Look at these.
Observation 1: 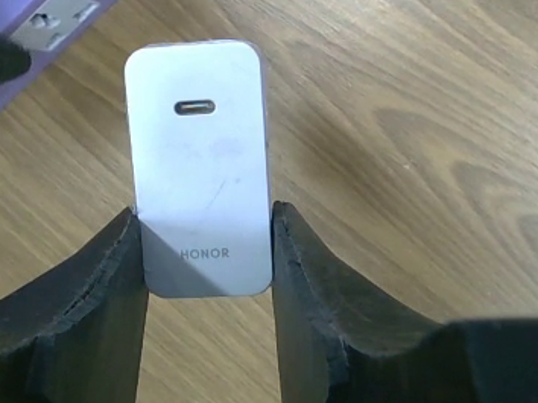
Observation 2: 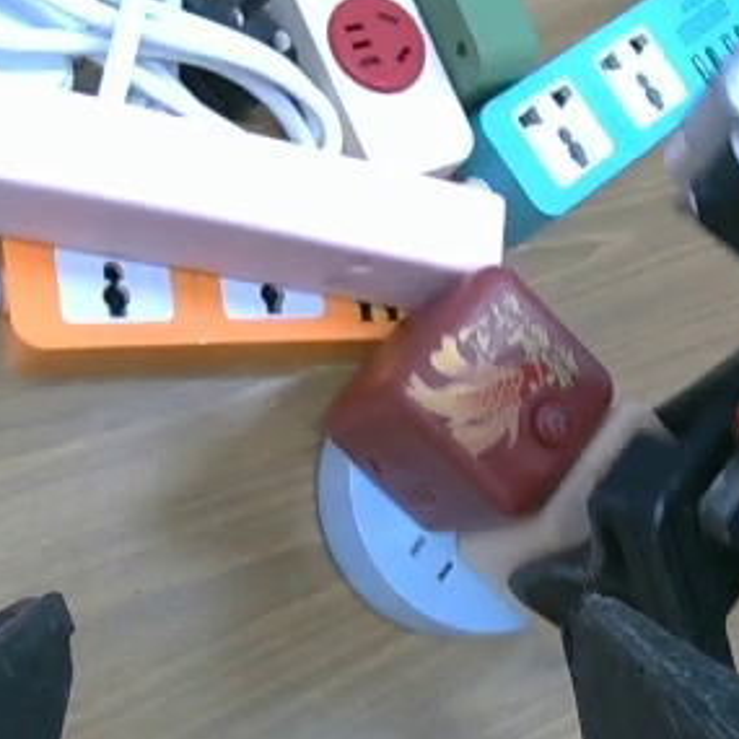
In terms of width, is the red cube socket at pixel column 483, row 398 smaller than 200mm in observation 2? yes
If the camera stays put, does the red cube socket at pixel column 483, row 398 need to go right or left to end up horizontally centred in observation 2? left
